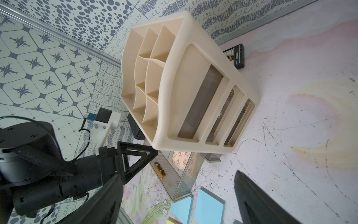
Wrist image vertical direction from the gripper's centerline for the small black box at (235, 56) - Up.
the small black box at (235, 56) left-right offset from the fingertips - 7in to the right.
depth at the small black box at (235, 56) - 15in.
